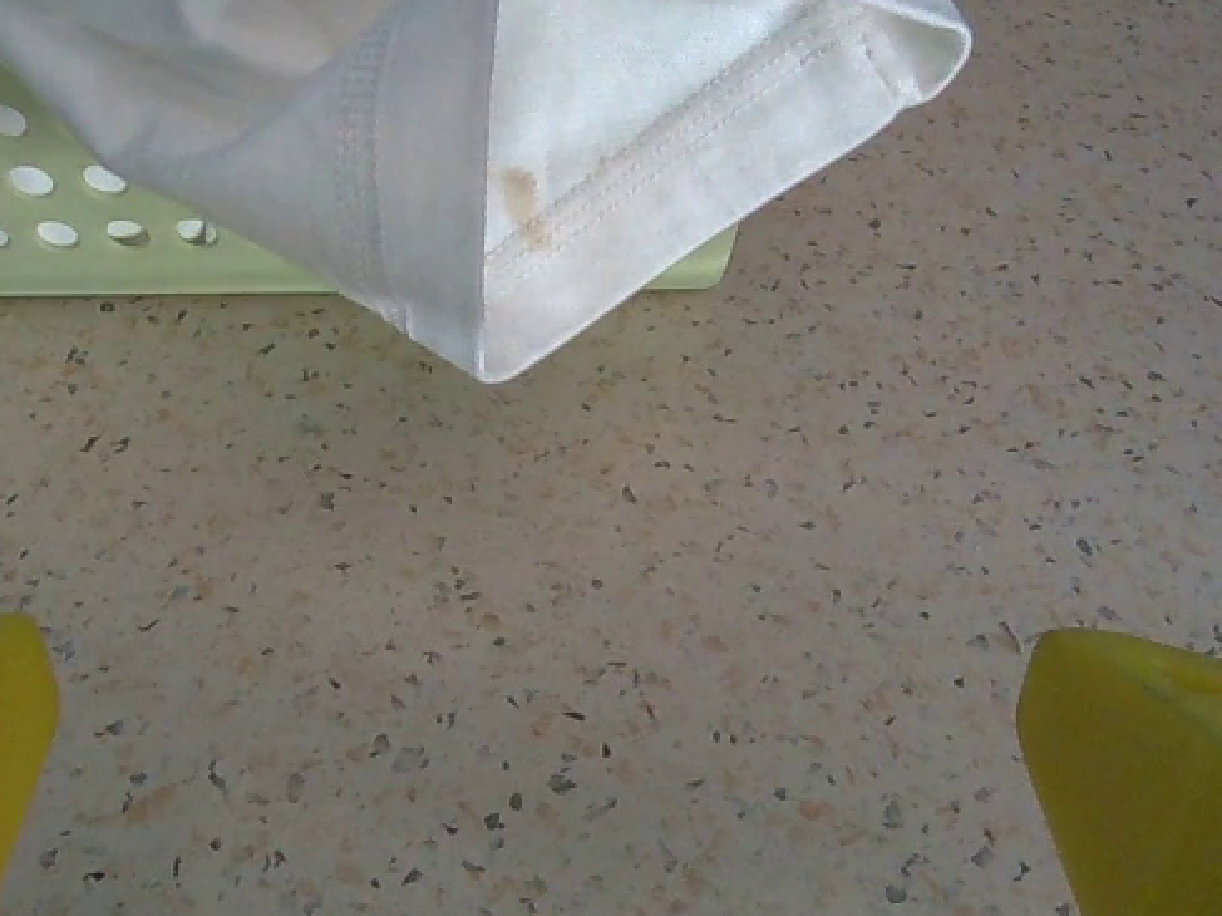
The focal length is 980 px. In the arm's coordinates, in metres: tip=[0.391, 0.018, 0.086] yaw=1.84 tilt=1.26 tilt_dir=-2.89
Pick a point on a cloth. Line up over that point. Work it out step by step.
Cloth: at (478, 8)
Going straight down, the gripper lands at: (508, 899)
Offset right in the picture ≈ -0.009 m
Offset up in the picture ≈ 0.080 m
Picture right, in the arm's axes = (cos(yaw), sin(yaw)) = (cos(1.84), sin(1.84)) = (-0.266, 0.964)
Picture up, in the arm's axes = (-sin(yaw), cos(yaw)) = (-0.964, -0.266)
Move = offset right * picture right + offset up * picture up = -0.009 * (-0.266, 0.964) + 0.080 * (-0.964, -0.266) = (-0.075, -0.030) m
Target = tip + move = (0.391, 0.018) + (-0.075, -0.030) = (0.316, -0.012) m
Length of the move = sqrt((-0.075)^2 + (-0.030)^2) = 0.081 m
Lined up to begin with (within 0.02 m)? 0.081 >= 0.02, so no
